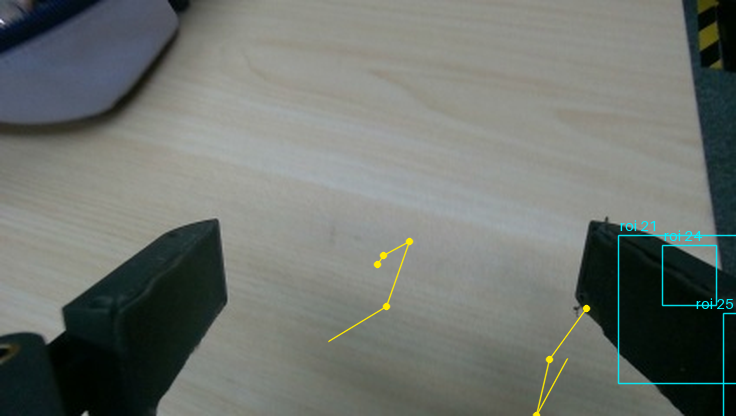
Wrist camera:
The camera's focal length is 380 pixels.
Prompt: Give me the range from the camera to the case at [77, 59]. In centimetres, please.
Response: It's 16 cm away.

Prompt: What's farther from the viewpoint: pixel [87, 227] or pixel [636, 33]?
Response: Pixel [636, 33], it's more distant.

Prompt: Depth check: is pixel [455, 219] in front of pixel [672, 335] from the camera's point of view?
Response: No.

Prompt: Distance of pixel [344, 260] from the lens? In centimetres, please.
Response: 14 cm, roughly.

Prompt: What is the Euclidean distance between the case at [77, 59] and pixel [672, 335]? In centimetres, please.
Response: They're about 22 cm apart.

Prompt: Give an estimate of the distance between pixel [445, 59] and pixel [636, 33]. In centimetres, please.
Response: It's about 10 cm.

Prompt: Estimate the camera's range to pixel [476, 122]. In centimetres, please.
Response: Roughly 17 cm from the viewpoint.

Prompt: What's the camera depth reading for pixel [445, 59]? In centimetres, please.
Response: Somewhere near 19 cm.

